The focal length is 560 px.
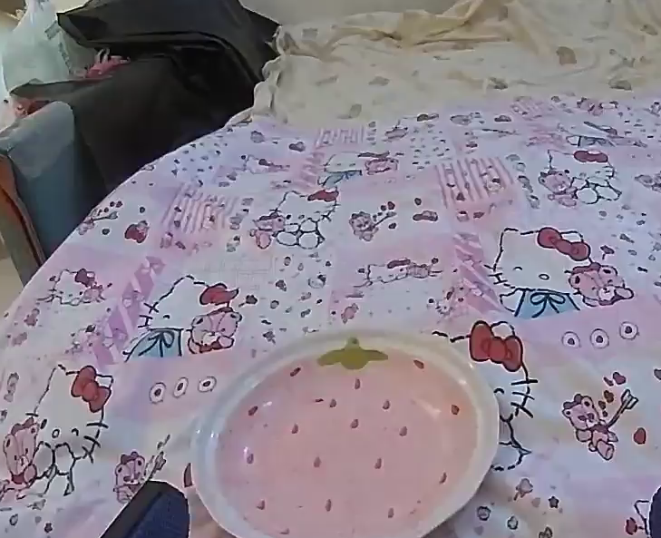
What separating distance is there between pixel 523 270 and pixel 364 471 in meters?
0.227

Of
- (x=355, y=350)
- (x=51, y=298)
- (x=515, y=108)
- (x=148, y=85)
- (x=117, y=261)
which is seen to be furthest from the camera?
(x=148, y=85)

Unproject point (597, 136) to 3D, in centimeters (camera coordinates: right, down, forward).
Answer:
(34.9, -18.6, 67.5)

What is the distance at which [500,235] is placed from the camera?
1.695 feet

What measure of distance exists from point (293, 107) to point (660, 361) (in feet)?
2.973

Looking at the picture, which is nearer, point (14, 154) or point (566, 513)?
point (566, 513)

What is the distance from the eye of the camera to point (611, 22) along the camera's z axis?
1.213 metres

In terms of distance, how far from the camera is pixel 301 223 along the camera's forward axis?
2.068ft

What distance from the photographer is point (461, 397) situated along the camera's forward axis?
1.177 ft

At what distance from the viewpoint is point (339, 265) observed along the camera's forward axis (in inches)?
21.42

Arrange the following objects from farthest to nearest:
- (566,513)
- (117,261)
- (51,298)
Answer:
1. (117,261)
2. (51,298)
3. (566,513)

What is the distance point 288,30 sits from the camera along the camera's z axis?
1.559m

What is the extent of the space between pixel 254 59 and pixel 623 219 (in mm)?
1095

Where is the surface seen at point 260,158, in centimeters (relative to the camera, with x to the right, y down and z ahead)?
(-10.7, -16.6, 82.6)

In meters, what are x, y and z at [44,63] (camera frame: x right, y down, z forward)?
(-0.664, -0.474, 1.101)

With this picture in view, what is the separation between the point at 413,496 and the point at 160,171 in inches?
21.28

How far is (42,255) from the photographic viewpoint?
63.2cm

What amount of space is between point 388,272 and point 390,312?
79 millimetres

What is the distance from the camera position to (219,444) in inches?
14.16

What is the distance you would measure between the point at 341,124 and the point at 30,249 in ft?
1.872

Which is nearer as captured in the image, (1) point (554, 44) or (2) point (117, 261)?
(2) point (117, 261)

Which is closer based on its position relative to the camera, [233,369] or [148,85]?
[233,369]

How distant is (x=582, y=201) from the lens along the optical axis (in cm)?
53.7
